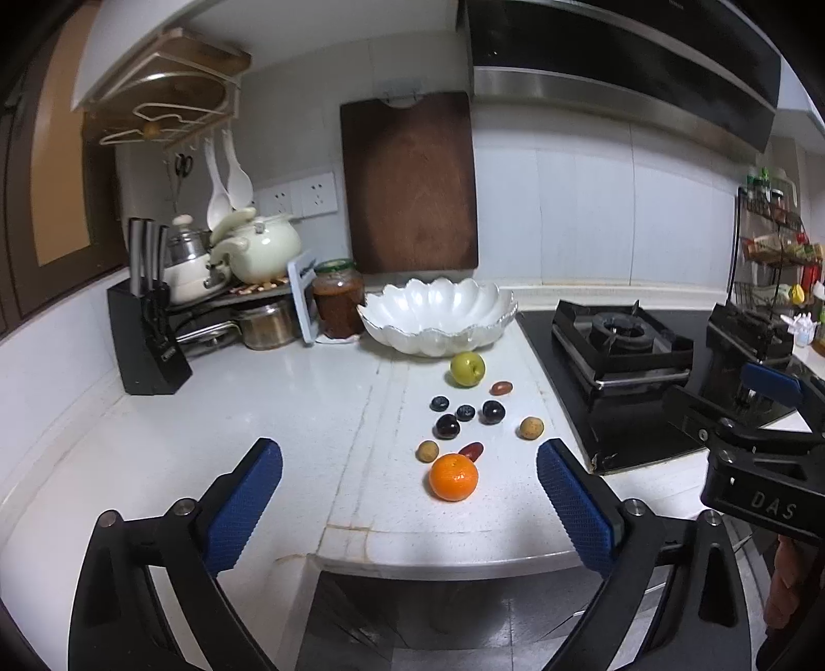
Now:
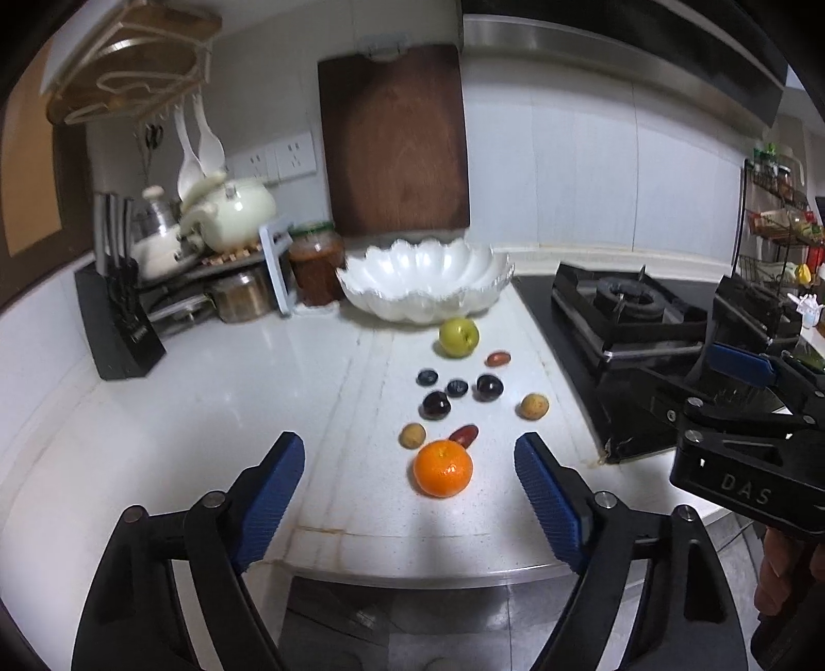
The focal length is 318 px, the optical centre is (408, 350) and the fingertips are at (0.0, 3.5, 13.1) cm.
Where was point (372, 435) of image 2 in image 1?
[392, 451]
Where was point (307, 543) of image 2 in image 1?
[337, 538]
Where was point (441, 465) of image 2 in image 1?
[452, 474]
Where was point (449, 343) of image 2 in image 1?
[459, 374]
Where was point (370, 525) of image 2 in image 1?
[392, 524]
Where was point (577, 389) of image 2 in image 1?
[570, 414]
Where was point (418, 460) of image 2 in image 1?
[433, 470]
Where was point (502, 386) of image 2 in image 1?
[505, 411]
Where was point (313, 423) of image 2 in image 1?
[338, 441]
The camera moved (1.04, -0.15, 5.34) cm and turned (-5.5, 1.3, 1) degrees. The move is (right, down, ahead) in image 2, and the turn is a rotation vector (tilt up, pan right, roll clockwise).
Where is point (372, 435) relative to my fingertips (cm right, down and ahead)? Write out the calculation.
Same point in image 1: (392, 451)
Lens distortion: too large to triangulate
Depth by eye ≈ 29.1 cm
Right of the camera ≈ -3.4 cm
Down from the camera ≈ 8.0 cm
From the fingertips = (right, down, depth) - fingertips = (-3.4, 8.0, 29.1) - (0.0, 3.5, 13.1) = (-3.4, 4.5, 16.0) cm
Between the fingers? no
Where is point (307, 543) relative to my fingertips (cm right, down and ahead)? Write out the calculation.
Same point in image 1: (337, 538)
Lens distortion: significant, but it mostly cancels in the depth
Corrected for the turn = (337, 538) rotated by (5.5, -1.3, -1) degrees = (336, 501)
Shift in y = 501 - 543 = -42 px
Pixels from centre = 501 - 350 = 151 px
Depth = (focal length * move down - pixels from centre * move ahead) / shift = (318 * (-0.15) - 151 * 5.34) / (-42) = (-47.7 - 806.34) / (-42) = -854.04 / (-42) = 20.3 cm
Right of the camera ≈ -7.8 cm
Down from the camera ≈ 14.8 cm
From the fingertips = (right, down, depth) - fingertips = (-7.8, 14.8, 20.3) - (0.0, 3.5, 13.1) = (-7.8, 11.3, 7.2) cm
Between the fingers? no
